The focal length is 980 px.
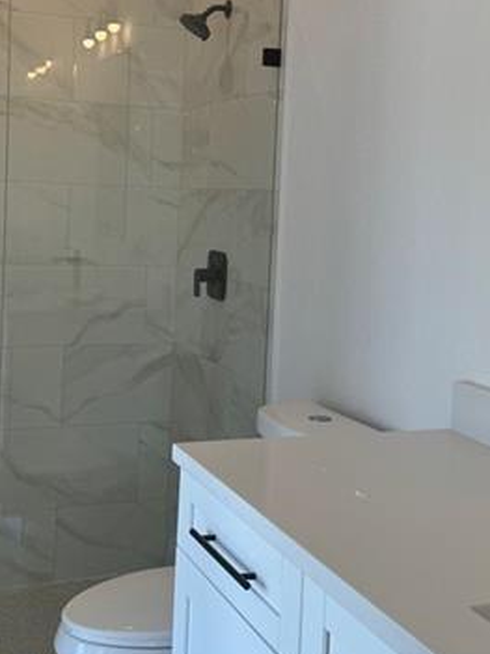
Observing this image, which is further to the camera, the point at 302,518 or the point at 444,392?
the point at 444,392

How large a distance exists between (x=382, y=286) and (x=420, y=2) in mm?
629

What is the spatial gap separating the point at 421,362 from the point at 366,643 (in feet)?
3.23

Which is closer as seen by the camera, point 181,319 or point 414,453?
point 414,453

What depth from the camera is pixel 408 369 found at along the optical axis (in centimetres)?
214

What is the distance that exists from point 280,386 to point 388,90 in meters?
0.95

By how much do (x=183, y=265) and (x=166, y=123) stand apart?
1.52ft

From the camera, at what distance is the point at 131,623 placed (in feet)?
7.08

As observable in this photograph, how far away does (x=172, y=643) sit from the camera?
2018mm

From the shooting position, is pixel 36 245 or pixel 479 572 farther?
pixel 36 245

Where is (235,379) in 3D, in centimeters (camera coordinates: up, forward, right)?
(-15, 297, -3)

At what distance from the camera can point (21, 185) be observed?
2938mm

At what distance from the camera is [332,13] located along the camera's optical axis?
8.03ft

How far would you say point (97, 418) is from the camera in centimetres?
319

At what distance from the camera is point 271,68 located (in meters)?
2.77

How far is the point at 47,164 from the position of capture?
2963mm

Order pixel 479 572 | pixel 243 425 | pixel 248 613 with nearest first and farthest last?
pixel 479 572
pixel 248 613
pixel 243 425

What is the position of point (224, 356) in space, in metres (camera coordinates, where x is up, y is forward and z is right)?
(-0.09, 3.01, -0.06)

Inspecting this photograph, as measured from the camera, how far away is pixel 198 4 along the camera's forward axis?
3.06 meters

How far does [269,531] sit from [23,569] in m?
1.97

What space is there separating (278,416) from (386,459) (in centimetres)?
63

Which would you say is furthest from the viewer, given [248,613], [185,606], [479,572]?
[185,606]

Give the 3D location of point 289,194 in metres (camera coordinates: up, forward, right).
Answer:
(0.37, 2.72, 0.12)
